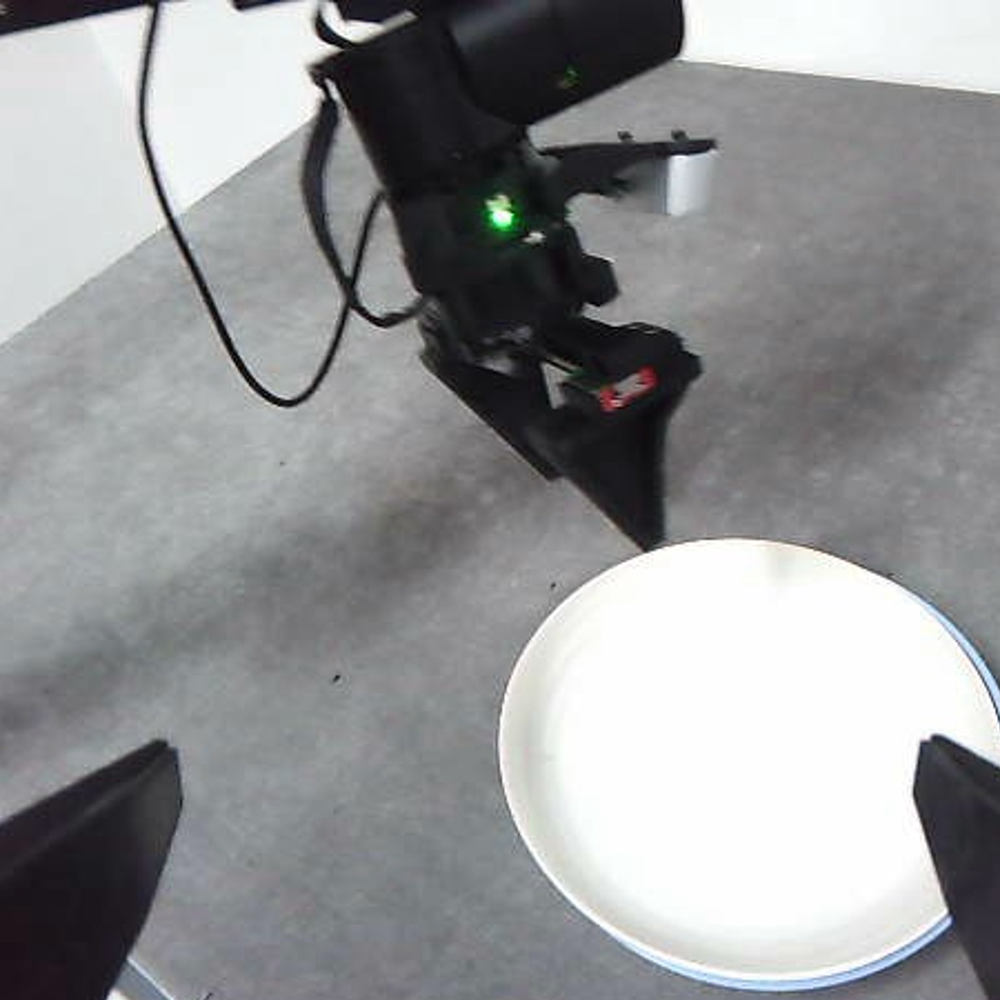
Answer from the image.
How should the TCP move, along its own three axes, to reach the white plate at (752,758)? Right by 8.8 cm, down by 17.6 cm, forward by 26.2 cm.
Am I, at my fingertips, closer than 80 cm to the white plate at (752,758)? Yes.
